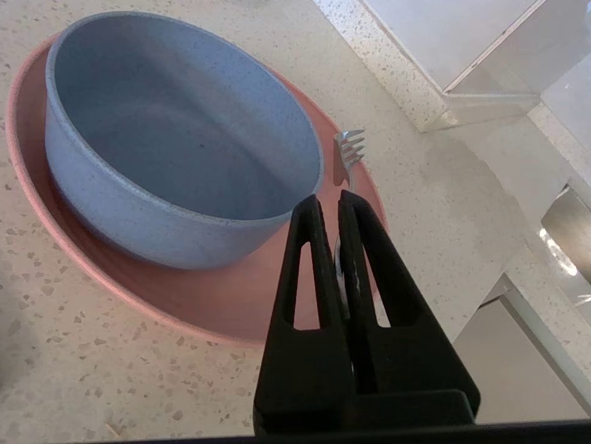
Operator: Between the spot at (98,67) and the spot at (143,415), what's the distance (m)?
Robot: about 0.147 m
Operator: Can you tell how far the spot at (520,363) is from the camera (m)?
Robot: about 0.497 m
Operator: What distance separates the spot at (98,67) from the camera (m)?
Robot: about 0.179 m
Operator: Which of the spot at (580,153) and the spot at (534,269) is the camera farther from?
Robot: the spot at (580,153)
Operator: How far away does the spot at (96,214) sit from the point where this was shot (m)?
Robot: about 0.142 m
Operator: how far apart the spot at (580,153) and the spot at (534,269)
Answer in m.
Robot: about 0.605 m
